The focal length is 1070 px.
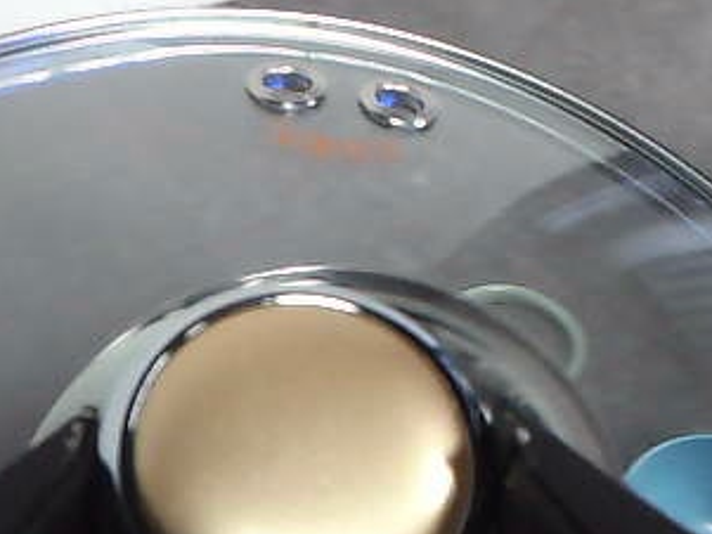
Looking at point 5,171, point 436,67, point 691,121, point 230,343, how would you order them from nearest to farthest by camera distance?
1. point 230,343
2. point 5,171
3. point 436,67
4. point 691,121

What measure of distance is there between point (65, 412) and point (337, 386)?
0.076 metres

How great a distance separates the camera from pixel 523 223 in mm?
228

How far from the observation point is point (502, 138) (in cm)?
22.8

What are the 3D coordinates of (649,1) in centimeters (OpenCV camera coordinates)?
(25.6, -23.3, 94.8)

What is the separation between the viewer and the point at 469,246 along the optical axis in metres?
0.227

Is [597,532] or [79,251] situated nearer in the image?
[597,532]

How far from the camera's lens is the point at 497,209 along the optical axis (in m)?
0.227

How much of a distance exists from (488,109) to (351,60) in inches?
1.21

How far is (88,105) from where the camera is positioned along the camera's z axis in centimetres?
21.0

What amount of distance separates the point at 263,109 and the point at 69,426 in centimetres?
11.1

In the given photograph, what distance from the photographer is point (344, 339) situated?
119mm

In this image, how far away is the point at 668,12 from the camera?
936 millimetres

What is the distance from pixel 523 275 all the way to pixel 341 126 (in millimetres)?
51

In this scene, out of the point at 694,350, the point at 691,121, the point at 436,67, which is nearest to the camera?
the point at 436,67

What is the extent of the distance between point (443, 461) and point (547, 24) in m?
0.856

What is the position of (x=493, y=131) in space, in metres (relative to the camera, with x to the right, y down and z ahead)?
(0.029, -0.029, 0.228)

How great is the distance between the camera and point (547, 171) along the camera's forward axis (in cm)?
22.8

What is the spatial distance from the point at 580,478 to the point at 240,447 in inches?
1.35

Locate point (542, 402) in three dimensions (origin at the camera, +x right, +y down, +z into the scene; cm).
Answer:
(4.3, 3.1, 25.1)

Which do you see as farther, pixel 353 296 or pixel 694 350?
pixel 694 350

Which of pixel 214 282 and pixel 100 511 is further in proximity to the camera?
pixel 214 282

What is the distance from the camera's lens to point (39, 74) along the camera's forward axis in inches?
8.14
